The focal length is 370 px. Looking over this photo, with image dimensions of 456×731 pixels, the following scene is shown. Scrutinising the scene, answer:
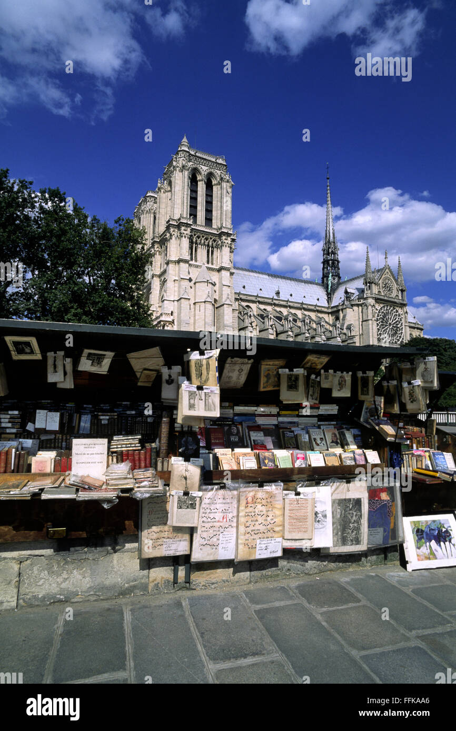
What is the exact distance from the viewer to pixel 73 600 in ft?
14.8

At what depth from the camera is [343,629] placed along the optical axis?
13.3 ft

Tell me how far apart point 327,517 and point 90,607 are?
329cm

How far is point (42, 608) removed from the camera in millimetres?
4355

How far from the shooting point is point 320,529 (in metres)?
5.26

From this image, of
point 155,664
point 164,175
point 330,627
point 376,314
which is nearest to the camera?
point 155,664

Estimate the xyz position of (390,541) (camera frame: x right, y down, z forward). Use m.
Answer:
(2.54, 2.75, 5.70)

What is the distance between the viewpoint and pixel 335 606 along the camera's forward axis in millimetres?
4543

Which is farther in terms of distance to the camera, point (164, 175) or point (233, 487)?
point (164, 175)

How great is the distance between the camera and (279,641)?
3.81 meters

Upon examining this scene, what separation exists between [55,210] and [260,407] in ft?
76.9

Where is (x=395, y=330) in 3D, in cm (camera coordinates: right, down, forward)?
(3350, -700, 7306)

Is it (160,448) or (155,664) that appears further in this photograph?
(160,448)

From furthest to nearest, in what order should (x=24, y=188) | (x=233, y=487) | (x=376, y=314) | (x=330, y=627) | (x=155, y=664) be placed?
1. (x=376, y=314)
2. (x=24, y=188)
3. (x=233, y=487)
4. (x=330, y=627)
5. (x=155, y=664)

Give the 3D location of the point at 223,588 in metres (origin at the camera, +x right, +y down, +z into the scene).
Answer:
(-0.06, 3.05, 4.99)

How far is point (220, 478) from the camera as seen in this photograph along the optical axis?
5.14 meters

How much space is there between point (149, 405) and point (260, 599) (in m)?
3.04

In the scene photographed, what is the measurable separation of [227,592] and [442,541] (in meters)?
3.61

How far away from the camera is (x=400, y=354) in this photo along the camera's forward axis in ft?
18.8

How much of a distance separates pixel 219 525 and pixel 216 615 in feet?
3.27

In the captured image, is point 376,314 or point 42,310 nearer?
point 42,310

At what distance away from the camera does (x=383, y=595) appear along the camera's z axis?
485 cm

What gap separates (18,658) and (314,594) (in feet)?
11.3
